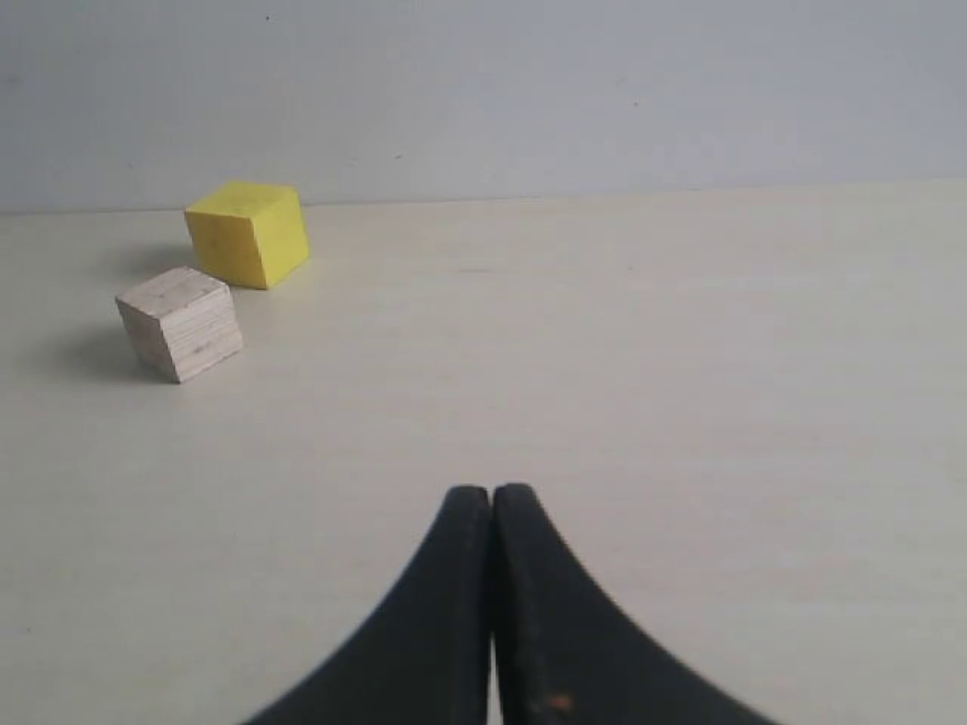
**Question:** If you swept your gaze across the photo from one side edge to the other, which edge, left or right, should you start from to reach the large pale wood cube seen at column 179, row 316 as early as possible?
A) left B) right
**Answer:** A

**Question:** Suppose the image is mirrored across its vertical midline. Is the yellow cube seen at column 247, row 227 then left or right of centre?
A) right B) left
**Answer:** A

